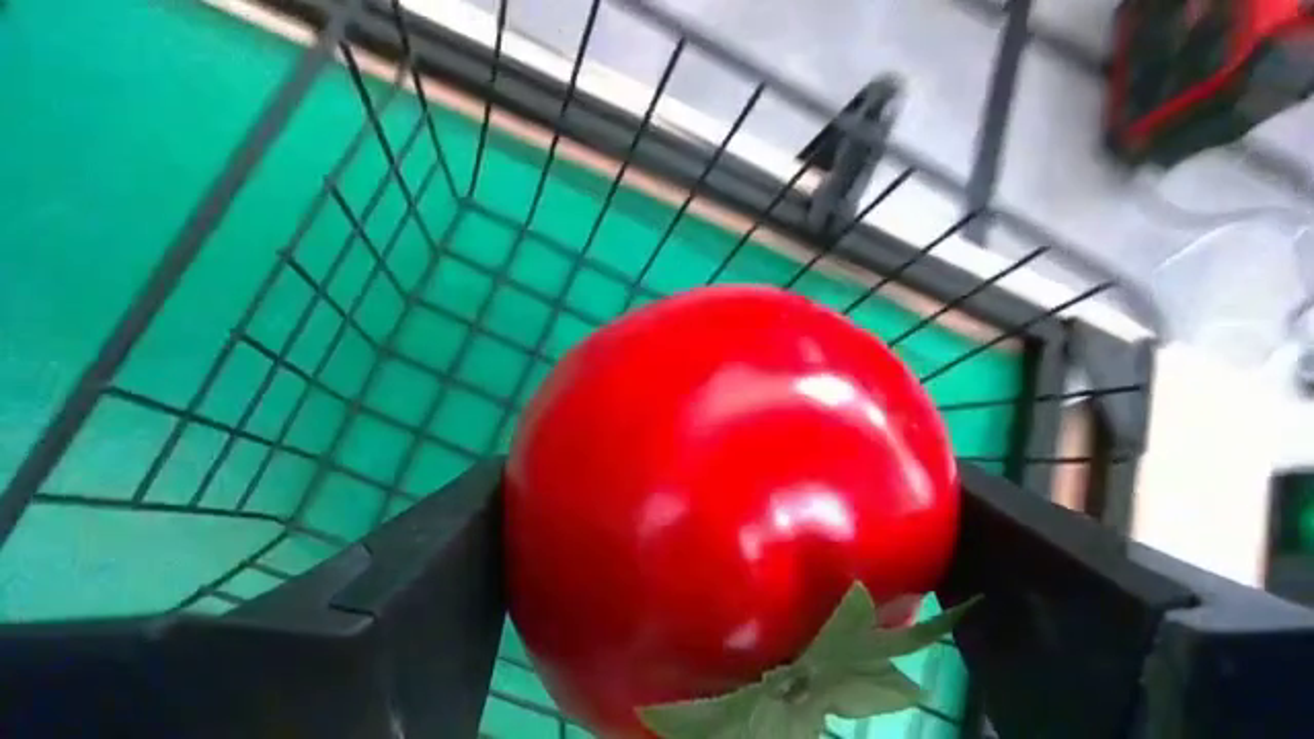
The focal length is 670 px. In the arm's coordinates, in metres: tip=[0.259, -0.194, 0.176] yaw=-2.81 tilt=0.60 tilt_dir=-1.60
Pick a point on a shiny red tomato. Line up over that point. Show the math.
Shiny red tomato: pixel (731, 503)
Spot straight below the gripper: (733, 484)
Gap right in the picture ~ -0.011 m
Gap up in the picture ~ -0.002 m
Picture right, in the arm's axes = (cos(yaw), sin(yaw)) = (cos(-2.81), sin(-2.81)) = (-0.946, -0.326)
Picture up, in the arm's axes = (-sin(yaw), cos(yaw)) = (0.326, -0.946)
Move = gap right * picture right + gap up * picture up = -0.011 * (-0.946, -0.326) + (-0.002) * (0.326, -0.946) = (0.010, 0.005) m
Target = tip + move = (0.259, -0.194) + (0.010, 0.005) = (0.269, -0.189) m
Distance to move = sqrt(0.010**2 + 0.005**2) = 0.011 m
Lined up already (within 0.02 m)? 0.011 < 0.02, so yes
